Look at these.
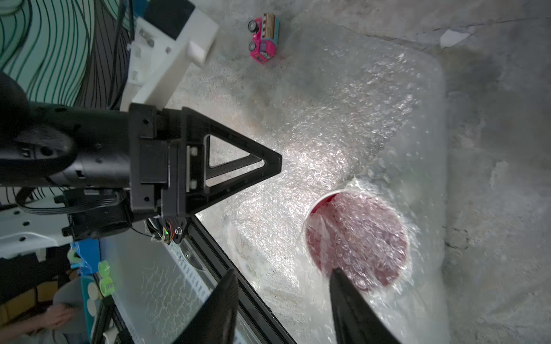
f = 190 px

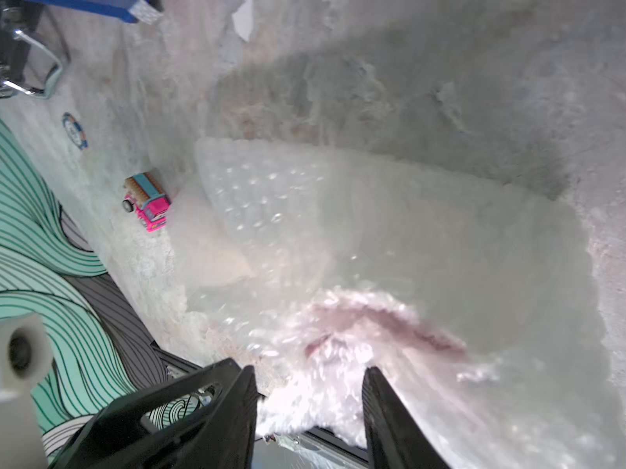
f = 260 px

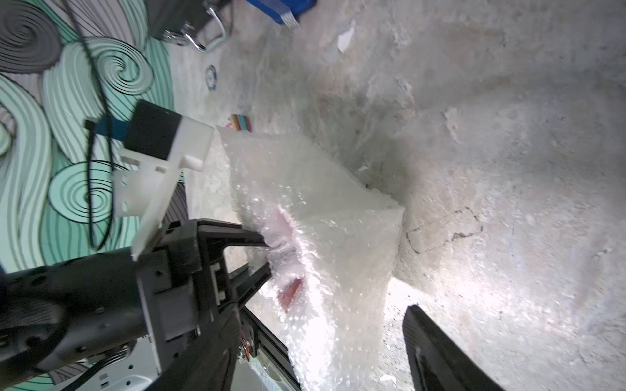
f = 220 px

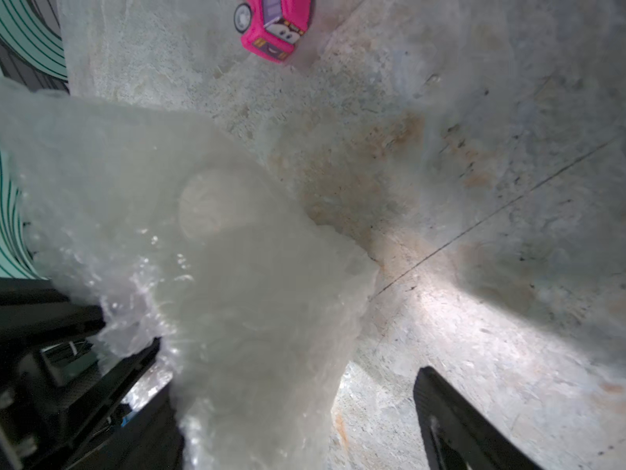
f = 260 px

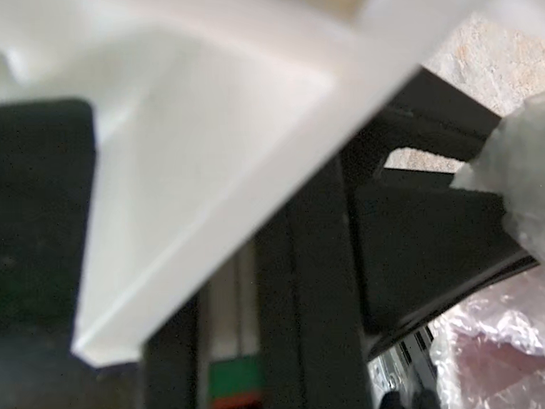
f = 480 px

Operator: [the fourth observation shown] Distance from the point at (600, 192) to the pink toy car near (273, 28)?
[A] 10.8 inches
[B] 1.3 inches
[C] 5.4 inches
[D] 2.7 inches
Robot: C
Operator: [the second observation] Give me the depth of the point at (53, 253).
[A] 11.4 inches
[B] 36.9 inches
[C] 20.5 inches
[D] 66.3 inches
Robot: C
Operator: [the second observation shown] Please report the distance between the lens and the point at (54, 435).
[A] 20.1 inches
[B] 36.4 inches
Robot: A
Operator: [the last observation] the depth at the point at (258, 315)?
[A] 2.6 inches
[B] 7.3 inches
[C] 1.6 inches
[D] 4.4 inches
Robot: A
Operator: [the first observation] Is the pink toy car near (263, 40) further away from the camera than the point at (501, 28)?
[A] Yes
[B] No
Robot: A
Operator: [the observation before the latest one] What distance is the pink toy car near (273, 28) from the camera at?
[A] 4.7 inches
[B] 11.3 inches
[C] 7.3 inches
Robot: A
